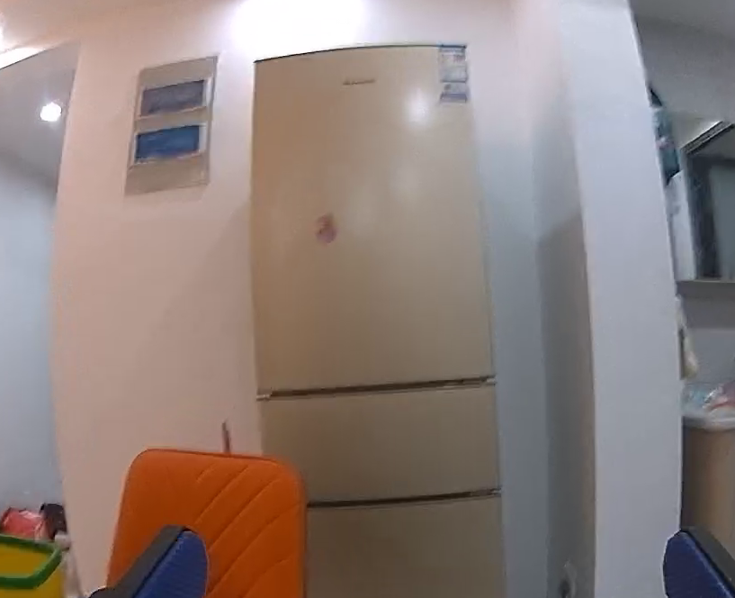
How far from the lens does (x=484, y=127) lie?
5.761 ft

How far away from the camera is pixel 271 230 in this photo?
48.00 inches

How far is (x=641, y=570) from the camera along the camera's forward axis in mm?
1134

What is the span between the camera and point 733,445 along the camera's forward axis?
113.8 cm

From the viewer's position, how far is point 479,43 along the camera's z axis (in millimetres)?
1791

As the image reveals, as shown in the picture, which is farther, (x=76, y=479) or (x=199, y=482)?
(x=76, y=479)

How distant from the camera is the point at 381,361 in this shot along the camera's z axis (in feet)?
3.83

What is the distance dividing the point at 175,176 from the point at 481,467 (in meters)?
1.37

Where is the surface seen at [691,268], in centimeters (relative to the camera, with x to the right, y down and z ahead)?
(106.6, -12.7, 161.5)

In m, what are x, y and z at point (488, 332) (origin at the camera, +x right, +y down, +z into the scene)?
(0.260, 0.071, 1.165)

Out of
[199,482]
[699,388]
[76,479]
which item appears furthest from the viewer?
[76,479]

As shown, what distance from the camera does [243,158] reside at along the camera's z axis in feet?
5.84

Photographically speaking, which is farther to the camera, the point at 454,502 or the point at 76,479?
the point at 76,479

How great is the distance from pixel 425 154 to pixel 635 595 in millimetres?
1201

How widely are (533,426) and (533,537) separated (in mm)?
363

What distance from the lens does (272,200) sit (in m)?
1.23

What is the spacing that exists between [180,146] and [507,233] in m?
1.15

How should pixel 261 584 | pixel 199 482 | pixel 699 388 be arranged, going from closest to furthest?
pixel 261 584, pixel 199 482, pixel 699 388

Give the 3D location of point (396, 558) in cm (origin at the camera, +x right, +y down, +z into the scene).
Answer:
(5.4, 56.4, 111.3)

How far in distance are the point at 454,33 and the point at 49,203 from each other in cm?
286.6

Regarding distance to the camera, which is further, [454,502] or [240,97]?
[240,97]

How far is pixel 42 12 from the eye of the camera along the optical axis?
1795 millimetres

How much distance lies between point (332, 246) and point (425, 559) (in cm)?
71.5
